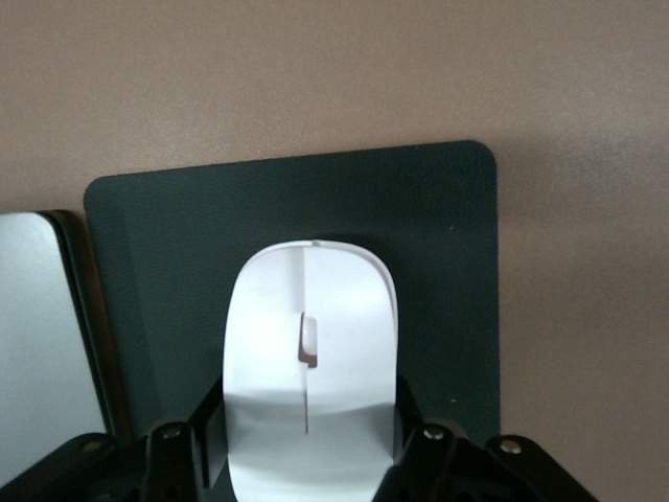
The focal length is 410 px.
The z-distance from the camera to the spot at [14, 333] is 15.9 cm.
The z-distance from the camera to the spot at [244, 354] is 13.2 cm.
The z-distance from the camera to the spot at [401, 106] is 15.3 cm.
